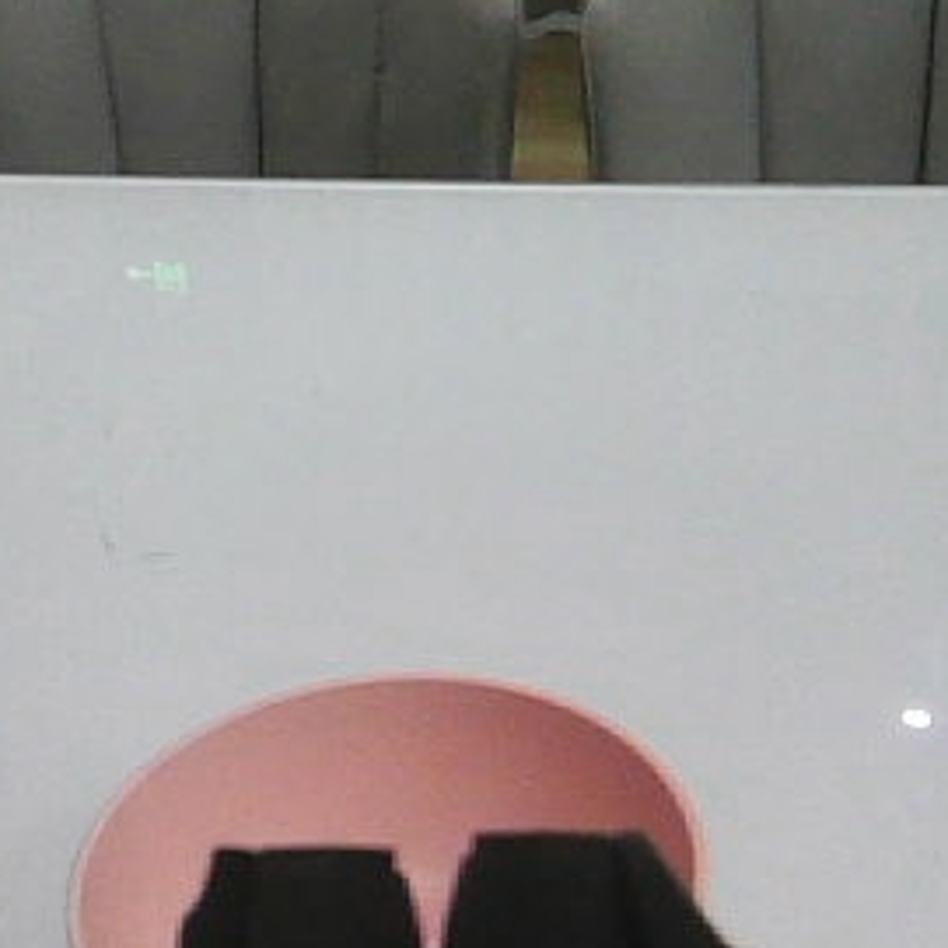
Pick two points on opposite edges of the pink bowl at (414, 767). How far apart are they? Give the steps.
Real size ≈ 13.6 cm
Edge pixels: (73, 893), (657, 765)
Size in the image = √((657 − 73)² + (893 − 765)²) = 598 px
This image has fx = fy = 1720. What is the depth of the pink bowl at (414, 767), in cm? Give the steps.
Distance = focal length × real size ÷ size in the image = 1720 × 13.6 ÷ 598 = 39.1 cm
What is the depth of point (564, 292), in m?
0.786
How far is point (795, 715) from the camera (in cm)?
50.0
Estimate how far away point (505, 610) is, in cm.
56.0
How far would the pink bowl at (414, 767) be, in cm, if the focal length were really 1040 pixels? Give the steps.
Distance = focal length × real size ÷ size in the image = 1040 × 13.6 ÷ 598 = 23.7 cm
